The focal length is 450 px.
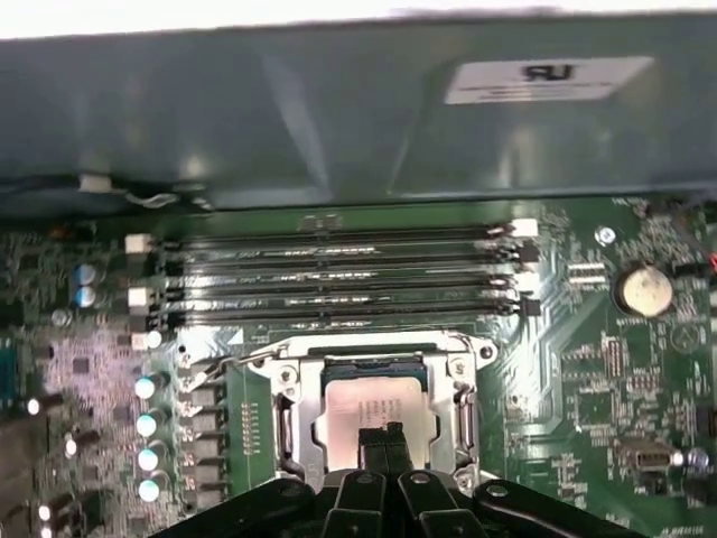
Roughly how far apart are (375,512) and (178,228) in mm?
138

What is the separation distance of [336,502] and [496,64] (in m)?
0.093

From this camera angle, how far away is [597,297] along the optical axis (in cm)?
18.5

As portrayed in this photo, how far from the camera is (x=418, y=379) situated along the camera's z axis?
178 mm

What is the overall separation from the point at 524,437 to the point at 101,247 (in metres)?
0.194

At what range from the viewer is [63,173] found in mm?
131

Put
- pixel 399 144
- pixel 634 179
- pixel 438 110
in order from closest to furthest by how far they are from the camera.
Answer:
1. pixel 438 110
2. pixel 399 144
3. pixel 634 179

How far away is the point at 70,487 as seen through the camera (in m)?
0.183

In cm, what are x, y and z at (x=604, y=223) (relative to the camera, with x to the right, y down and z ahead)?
(10.4, -2.1, 18.5)

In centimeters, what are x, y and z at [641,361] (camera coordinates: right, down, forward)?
(12.0, 3.7, 18.5)

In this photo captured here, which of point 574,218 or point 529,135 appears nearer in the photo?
point 529,135

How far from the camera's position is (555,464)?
0.605ft

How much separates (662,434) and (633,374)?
0.092ft

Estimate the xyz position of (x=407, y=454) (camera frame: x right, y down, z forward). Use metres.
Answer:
(0.015, 0.055, 0.134)

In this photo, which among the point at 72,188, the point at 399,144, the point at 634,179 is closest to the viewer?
the point at 399,144

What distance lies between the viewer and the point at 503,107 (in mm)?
86

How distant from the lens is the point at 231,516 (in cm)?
9.4

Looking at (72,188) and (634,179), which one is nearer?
(72,188)

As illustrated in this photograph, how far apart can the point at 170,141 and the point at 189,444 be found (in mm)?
130

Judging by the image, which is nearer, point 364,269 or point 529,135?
point 529,135

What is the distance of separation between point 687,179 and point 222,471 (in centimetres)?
21.7

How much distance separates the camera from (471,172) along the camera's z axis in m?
0.143

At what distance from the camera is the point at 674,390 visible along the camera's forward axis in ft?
0.606
